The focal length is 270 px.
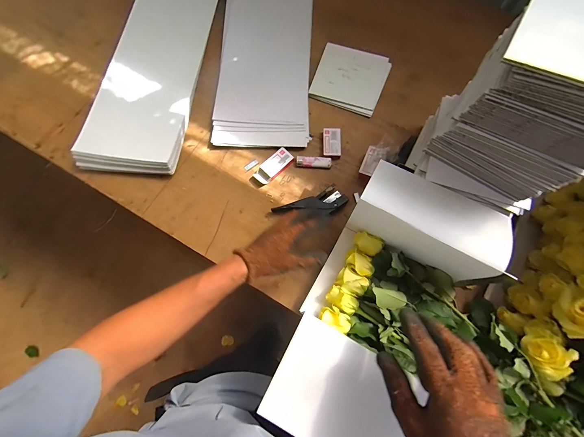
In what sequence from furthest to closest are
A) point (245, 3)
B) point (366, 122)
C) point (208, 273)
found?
1. point (245, 3)
2. point (366, 122)
3. point (208, 273)

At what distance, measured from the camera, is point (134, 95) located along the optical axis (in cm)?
61.5

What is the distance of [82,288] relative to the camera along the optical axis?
154.0 cm

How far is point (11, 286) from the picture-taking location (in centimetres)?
151.1

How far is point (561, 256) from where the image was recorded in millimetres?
423

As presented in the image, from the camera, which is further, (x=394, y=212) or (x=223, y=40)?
(x=223, y=40)

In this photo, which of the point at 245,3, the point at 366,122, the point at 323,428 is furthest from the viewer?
the point at 245,3

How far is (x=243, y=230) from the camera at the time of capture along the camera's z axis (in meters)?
0.55

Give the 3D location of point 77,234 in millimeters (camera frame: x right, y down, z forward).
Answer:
(-1282, 94, 1590)

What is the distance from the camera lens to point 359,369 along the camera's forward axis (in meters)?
0.32

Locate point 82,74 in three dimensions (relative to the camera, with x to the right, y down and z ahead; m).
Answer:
(-0.537, -0.371, 0.682)

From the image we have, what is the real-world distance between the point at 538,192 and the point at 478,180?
7.4cm

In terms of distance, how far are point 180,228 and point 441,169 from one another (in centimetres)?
50.0

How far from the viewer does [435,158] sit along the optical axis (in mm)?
435

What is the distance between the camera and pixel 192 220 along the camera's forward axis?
1.837 feet

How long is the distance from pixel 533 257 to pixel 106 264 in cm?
190.9

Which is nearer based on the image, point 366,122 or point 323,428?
point 323,428

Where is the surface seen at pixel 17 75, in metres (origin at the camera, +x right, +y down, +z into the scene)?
(-0.758, -0.396, 0.735)

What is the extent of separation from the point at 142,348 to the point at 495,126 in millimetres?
526

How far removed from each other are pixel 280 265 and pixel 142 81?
0.56 meters

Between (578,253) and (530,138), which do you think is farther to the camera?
(578,253)

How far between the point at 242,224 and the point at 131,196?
0.25 meters

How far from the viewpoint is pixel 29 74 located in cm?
71.3
